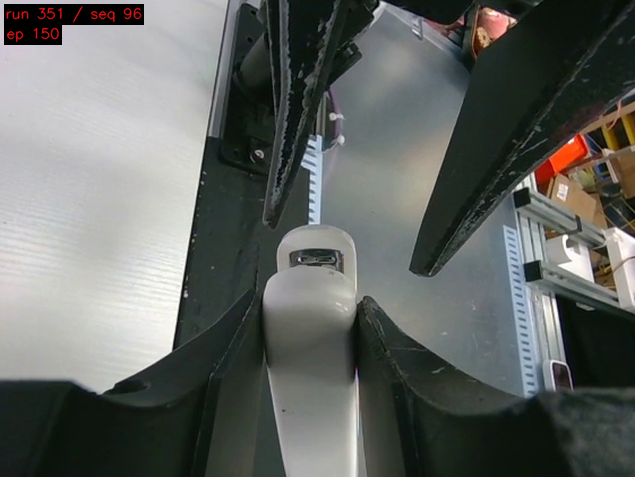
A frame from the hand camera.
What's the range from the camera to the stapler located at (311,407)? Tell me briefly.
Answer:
Close to 0.138m.
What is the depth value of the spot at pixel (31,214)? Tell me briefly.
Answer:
Looks like 0.298m.
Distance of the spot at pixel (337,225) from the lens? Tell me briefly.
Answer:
0.474m.
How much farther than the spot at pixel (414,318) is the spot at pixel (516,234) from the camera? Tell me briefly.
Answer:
by 0.199m
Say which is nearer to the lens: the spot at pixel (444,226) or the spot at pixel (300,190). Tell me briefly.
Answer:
The nearer one is the spot at pixel (444,226).
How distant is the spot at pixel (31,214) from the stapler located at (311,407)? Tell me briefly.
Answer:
Around 0.262m.
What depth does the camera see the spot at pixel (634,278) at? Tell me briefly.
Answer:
Its depth is about 0.801m.
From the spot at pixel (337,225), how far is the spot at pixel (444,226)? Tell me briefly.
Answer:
About 0.348m.
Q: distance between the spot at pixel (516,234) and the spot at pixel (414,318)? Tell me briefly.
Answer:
Straight line: 0.301m.
